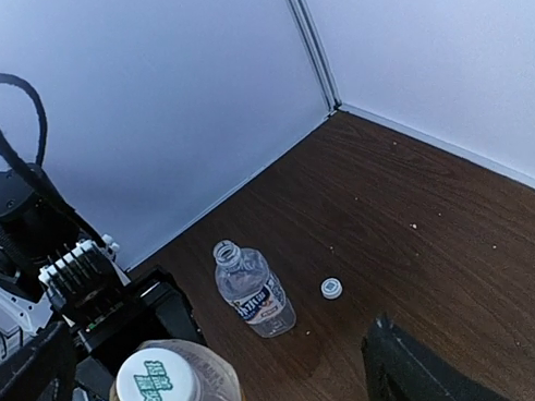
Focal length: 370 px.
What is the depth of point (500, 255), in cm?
40.3
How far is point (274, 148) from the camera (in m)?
0.849
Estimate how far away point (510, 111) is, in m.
0.448
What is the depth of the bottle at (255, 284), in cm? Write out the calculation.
Physical span ~ 6.6 cm
Endpoints: (228, 302), (273, 273)
Span in pixels = sqrt((273 - 228)**2 + (302 - 273)**2) = 54 px
Depth = focal length * physical span / span in pixels = 370 * 6.6 / 54 = 45.2 cm
